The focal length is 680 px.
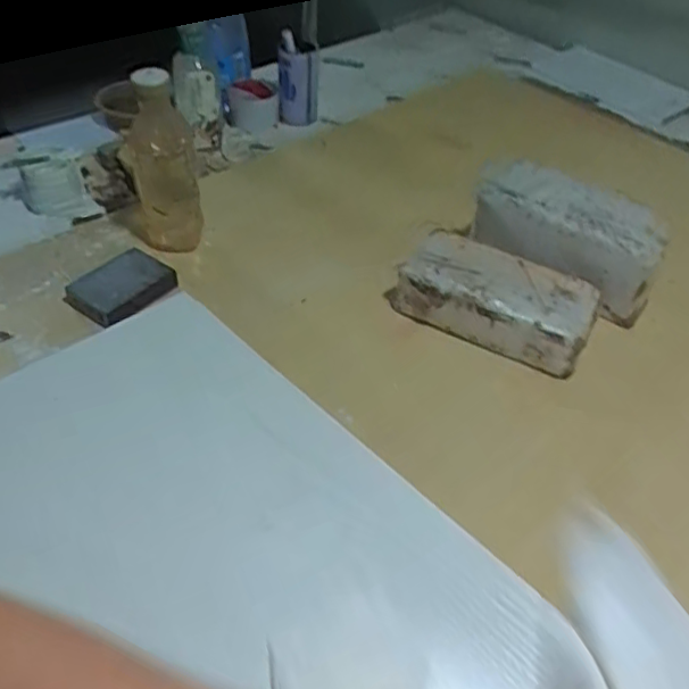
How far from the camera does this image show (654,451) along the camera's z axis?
0.64 meters

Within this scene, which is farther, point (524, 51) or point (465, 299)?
point (524, 51)

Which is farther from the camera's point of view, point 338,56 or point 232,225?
point 338,56

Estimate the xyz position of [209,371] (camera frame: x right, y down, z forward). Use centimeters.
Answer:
(-10.6, 2.1, 53.4)

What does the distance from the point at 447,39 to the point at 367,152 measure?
1.482 feet

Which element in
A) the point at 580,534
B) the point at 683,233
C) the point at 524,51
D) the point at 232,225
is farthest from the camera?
the point at 524,51

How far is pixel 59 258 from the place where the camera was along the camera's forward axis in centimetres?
77.0

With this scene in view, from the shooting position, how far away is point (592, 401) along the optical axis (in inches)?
27.01

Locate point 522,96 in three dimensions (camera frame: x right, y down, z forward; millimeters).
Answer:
(298, -416, 1139)

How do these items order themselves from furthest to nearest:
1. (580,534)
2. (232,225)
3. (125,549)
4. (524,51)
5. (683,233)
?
1. (524,51)
2. (683,233)
3. (232,225)
4. (125,549)
5. (580,534)

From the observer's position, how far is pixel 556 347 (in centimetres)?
68.7

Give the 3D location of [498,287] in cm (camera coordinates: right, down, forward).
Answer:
(16.2, -6.0, 71.4)

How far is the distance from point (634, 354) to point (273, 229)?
441 mm

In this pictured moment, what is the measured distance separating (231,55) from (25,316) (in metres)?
0.49

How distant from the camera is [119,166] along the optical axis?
91.1cm

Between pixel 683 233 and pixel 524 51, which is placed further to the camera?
pixel 524 51

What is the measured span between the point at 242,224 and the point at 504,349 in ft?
1.09

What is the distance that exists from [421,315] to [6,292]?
1.521 feet

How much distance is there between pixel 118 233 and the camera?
798 mm

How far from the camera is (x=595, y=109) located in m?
1.15

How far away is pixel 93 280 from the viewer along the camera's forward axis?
0.74m

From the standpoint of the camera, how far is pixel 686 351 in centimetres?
74.6

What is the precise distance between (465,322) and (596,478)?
207mm
